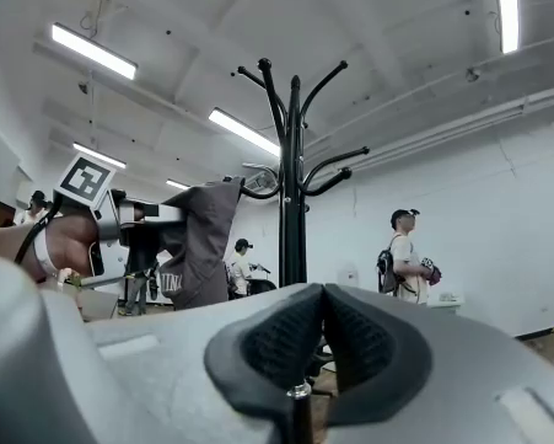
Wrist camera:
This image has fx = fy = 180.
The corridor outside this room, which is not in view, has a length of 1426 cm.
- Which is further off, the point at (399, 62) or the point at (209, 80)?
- the point at (209, 80)
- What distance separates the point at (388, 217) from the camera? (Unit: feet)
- 8.5 feet
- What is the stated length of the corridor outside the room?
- The stated length of the corridor is 1426 cm.
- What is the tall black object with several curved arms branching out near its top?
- A coat rack
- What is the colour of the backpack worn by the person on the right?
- Black
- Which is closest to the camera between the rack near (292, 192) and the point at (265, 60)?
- the point at (265, 60)
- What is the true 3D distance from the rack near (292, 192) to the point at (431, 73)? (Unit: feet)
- 11.4 feet
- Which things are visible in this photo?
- Coat rack, hanging cloth, gripper, people, ceiling lights, backpack, black-and-white marker
